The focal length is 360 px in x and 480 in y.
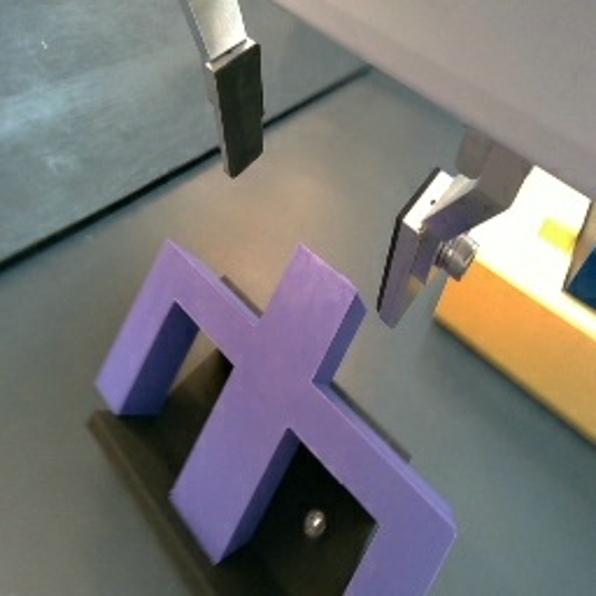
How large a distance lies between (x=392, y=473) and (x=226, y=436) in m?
0.067

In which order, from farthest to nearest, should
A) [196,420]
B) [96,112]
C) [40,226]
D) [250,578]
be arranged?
[96,112], [40,226], [196,420], [250,578]

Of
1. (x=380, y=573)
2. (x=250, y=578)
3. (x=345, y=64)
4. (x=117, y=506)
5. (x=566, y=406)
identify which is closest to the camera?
(x=380, y=573)

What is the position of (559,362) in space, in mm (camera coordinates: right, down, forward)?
(164, 30, 220)

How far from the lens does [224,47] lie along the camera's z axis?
14.9 cm

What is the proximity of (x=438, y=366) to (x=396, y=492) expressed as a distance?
13.9cm

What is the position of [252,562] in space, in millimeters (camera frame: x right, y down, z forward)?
(-18, 90, 163)

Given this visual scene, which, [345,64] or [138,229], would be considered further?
[345,64]

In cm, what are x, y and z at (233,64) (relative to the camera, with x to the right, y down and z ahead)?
(-2.4, -7.3, 15.1)

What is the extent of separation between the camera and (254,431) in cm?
14.8

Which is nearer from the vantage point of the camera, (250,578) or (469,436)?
(250,578)

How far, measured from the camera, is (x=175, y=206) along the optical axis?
31.5cm

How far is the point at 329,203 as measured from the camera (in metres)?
0.340

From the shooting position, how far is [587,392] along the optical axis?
215 millimetres

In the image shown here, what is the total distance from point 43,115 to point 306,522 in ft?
0.939

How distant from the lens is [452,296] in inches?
9.93

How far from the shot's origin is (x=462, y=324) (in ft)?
0.838

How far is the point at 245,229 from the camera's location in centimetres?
30.7

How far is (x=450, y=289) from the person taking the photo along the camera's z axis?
251 millimetres

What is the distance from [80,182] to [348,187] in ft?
0.768

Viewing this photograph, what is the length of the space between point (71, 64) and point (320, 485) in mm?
303

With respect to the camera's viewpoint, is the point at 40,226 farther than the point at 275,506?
Yes

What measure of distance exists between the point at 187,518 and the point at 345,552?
0.251ft
